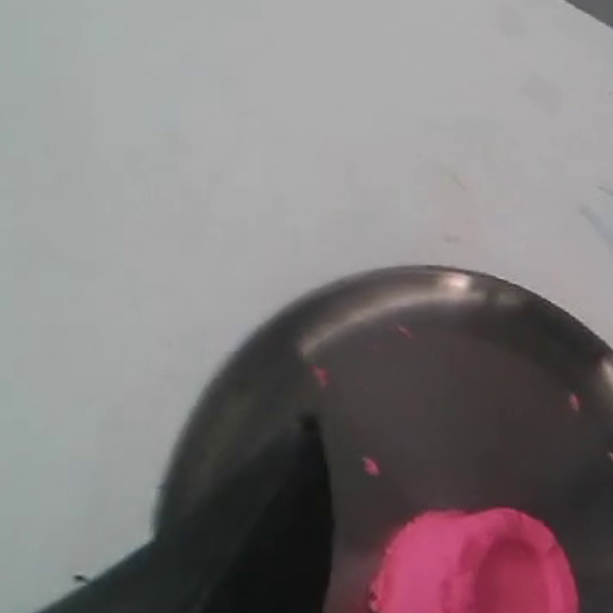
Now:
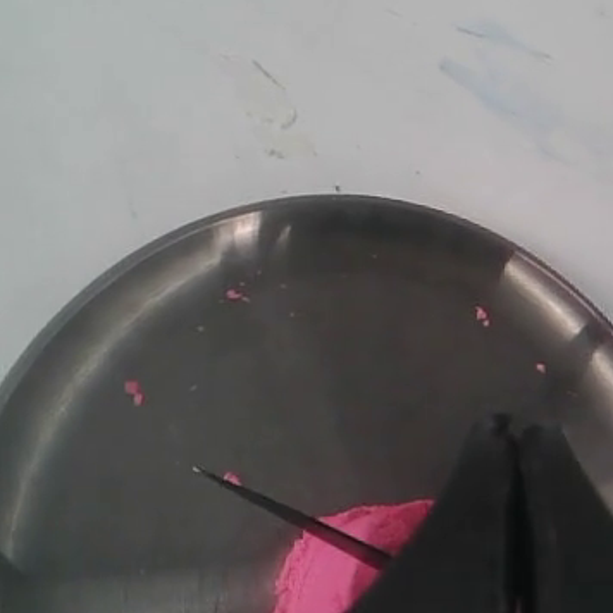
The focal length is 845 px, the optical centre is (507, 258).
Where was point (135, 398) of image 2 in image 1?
[321, 382]
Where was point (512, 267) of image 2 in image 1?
[608, 375]
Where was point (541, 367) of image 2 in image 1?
[612, 456]
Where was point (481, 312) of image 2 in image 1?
[574, 400]
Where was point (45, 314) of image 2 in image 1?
[277, 302]
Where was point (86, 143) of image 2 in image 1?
[328, 195]
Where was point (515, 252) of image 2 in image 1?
out of view
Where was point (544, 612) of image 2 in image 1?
on the gripper
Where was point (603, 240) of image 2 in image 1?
out of view
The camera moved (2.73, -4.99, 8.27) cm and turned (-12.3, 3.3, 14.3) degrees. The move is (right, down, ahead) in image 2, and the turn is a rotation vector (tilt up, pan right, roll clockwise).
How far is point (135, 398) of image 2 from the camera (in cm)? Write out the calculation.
In image 1: (321, 382)
Lens distortion: small
Without the rotation = (321, 382) rotated by (12.3, -3.3, -14.3) degrees = (287, 250)
Parallax in x = 287 - 135 = 152 px
Pixels from centre = 287 - 507 = -220 px
Depth = (focal length * move right - pixels from centre * move ahead) / parallax = (845 * 2.73 - (-220) * 8.27) / 152 = (2306.85 - (-1819.4)) / 152 = 4126.25 / 152 = 27.1 cm
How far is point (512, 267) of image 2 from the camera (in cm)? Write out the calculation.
In image 1: (608, 375)
Lens distortion: small
Without the rotation = (608, 375) rotated by (12.3, -3.3, -14.3) degrees = (562, 172)
Parallax in y = 172 - 267 = -95 px
Pixels from centre = 172 - 258 = -86 px
Depth = (focal length * move down - pixels from centre * move ahead) / parallax = (845 * (-4.99) - (-86) * 8.27) / (-95) = (-4216.55 - (-711.22)) / (-95) = -3505.33 / (-95) = 36.9 cm
